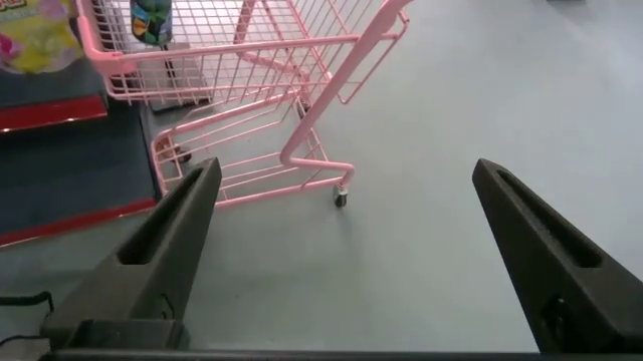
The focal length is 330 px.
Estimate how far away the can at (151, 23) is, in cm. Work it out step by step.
Real size: about 6.1 cm
Edge pixels: (132, 23), (171, 23)
Size in the image = 171 - 132 = 39 px
Depth = focal length * real size / size in the image = 330 * 6.1 / 39 = 51.6 cm
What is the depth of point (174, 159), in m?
1.089
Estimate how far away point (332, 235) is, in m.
1.157
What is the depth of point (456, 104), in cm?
157.6
